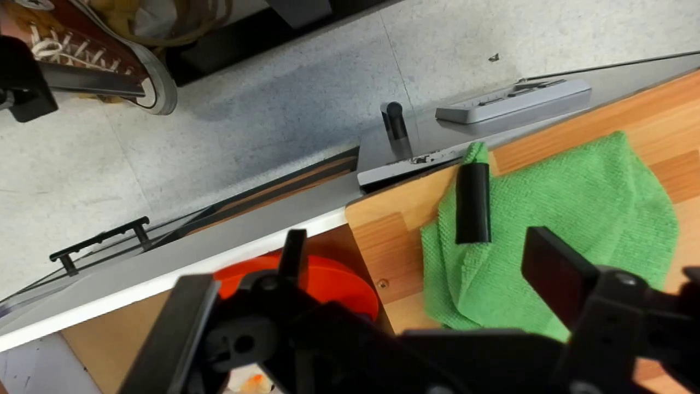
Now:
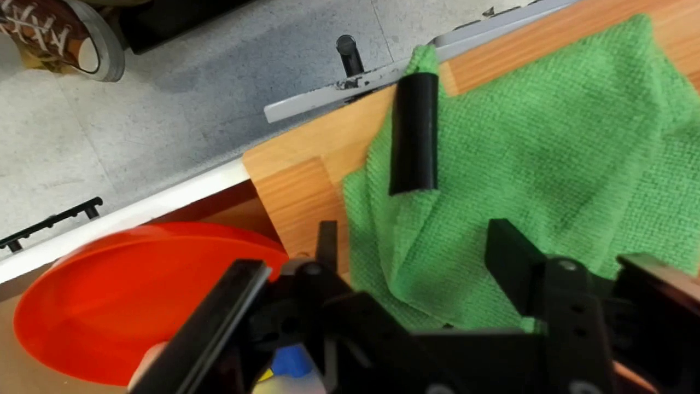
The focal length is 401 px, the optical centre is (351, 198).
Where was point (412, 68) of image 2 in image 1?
[470, 158]
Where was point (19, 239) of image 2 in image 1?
[70, 254]
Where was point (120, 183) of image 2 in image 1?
[156, 201]
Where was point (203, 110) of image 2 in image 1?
[235, 137]
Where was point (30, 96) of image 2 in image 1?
[76, 121]
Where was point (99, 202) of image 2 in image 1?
[147, 221]
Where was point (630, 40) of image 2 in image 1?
[614, 150]
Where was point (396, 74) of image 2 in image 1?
[453, 154]
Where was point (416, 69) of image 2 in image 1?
[474, 159]
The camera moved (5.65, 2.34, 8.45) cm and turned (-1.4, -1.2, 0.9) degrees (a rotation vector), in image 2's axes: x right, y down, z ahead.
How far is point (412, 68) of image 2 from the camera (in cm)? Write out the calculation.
Match in image 1: (470, 158)
Lens distortion: small
With the camera's turn undone = (470, 158) rotated by (1.4, 1.2, -0.9) degrees = (479, 146)
Disparity in y = 146 − 68 = 78 px
Pixels from centre = 146 − 198 = -52 px
Depth = (focal length × move down − pixels from centre × move ahead) ÷ disparity = (401 × 2.34 − (-52) × 8.45) ÷ 78 = (938.34 − (-439.4)) ÷ 78 = 1377.74 ÷ 78 = 17.7 cm
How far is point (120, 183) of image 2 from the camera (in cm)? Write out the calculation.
Match in image 1: (156, 201)
Lens distortion: small
With the camera's turn undone = (156, 201) rotated by (1.4, 1.2, -0.9) degrees = (166, 194)
Disparity in x = 166 − 120 = 46 px
Pixels from centre = 166 − 351 = -185 px
Depth = (focal length × move right − pixels from centre × move ahead) ÷ disparity = (401 × 5.65 − (-185) × 8.45) ÷ 46 = (2265.65 − (-1563.25)) ÷ 46 = 3828.9 ÷ 46 = 83.2 cm
